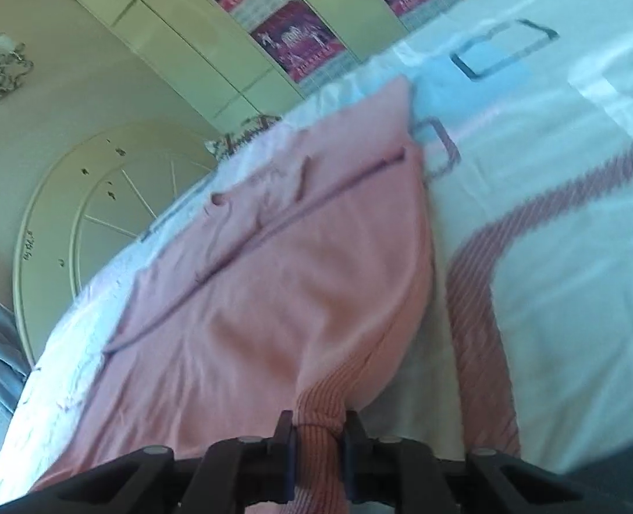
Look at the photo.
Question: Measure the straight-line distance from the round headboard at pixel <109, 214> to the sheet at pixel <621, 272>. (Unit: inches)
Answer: 70.8

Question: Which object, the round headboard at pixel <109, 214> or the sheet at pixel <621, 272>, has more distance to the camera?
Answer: round headboard

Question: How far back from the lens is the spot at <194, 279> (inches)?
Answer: 20.0

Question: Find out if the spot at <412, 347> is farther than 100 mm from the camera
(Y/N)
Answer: Y

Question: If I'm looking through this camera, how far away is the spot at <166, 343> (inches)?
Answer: 17.6

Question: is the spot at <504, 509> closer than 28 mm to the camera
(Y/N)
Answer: N

